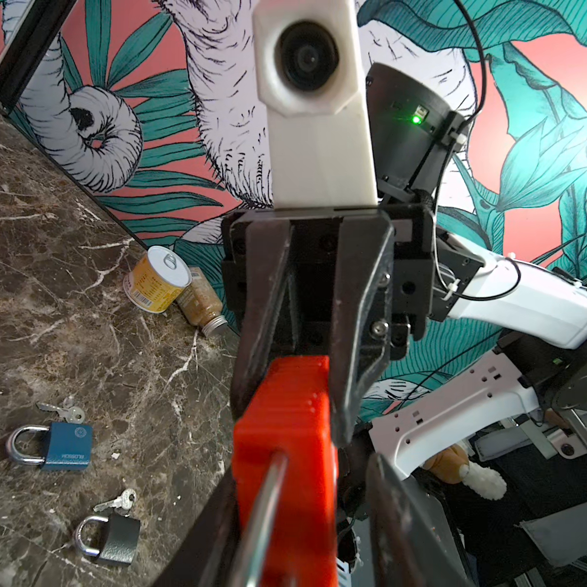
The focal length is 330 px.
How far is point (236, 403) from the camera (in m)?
0.09
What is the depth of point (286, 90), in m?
0.12
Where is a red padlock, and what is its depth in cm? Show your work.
Location: (282, 432)
Endpoints: (233, 471), (337, 471)
Span in pixels = 337 - 233 = 104 px
True span ≈ 2.2 cm
Depth = focal length · true span / span in pixels = 330 · 2.2 / 104 = 7.0 cm
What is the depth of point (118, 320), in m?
0.44
